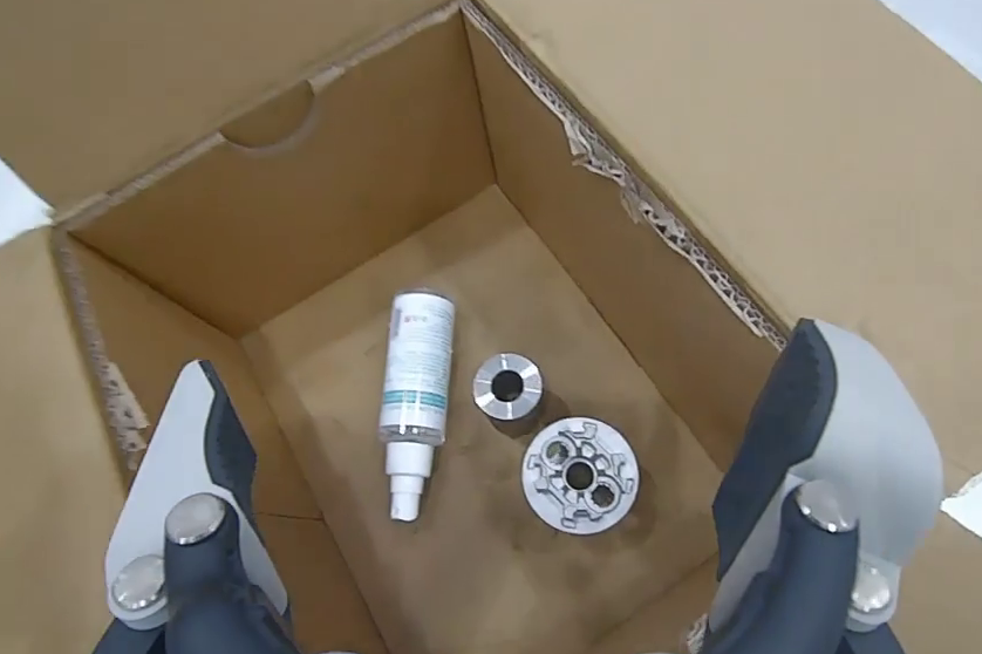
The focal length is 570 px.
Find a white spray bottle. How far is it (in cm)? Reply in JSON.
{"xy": [414, 372], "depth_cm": 32.4}
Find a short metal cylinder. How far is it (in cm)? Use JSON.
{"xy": [507, 387], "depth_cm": 31.8}
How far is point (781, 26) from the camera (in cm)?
23.5
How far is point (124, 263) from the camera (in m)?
0.285
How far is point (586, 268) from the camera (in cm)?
34.1
